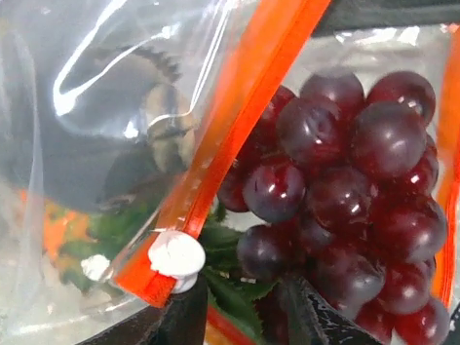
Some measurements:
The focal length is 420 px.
Input: How far must I push the gripper forward so the fingertips line up with the bag at column 296, row 147?
Options: 2 cm | 4 cm
Output: 2 cm
Input: Should the hand be moved left or right to match up with the bag at column 296, row 147?
Options: left | right
Output: right
